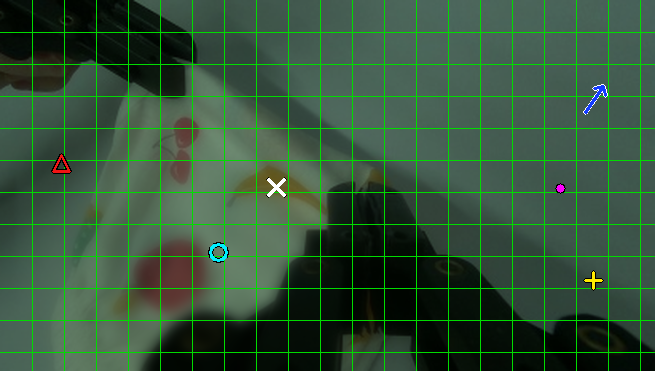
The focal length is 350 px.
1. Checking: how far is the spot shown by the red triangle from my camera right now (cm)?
27.1
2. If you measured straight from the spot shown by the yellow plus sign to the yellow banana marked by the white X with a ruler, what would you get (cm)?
10.7
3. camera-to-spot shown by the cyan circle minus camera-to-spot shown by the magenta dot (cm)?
2.5
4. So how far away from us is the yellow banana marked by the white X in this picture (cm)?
13.2
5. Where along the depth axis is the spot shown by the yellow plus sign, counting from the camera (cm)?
10.2
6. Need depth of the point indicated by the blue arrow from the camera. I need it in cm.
12.2
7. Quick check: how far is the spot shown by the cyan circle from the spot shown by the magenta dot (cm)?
12.7
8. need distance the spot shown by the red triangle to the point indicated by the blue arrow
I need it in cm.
34.3
